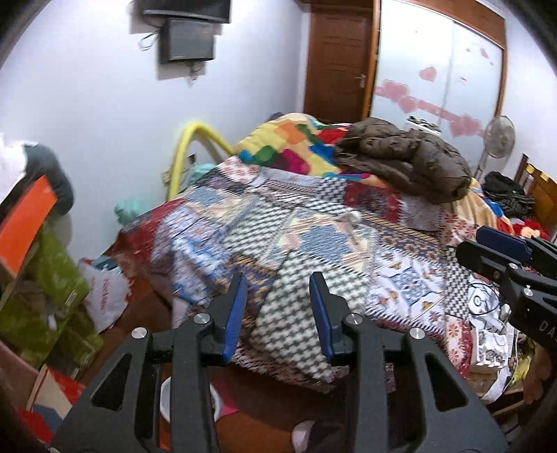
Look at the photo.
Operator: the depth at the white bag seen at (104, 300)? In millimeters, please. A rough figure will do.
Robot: About 651 millimetres
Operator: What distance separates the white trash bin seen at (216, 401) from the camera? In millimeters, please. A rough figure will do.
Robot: About 415 millimetres
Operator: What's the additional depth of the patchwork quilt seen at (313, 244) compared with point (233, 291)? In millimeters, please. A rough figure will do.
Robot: About 405 millimetres
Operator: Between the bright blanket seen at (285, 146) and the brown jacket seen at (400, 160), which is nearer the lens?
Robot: The brown jacket
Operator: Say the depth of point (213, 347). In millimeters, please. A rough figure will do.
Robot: About 69 millimetres
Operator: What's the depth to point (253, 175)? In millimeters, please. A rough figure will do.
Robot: About 858 millimetres
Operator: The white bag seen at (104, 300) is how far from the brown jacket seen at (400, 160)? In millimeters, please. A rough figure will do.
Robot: About 1284 millimetres
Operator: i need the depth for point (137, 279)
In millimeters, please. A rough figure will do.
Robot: About 892 millimetres
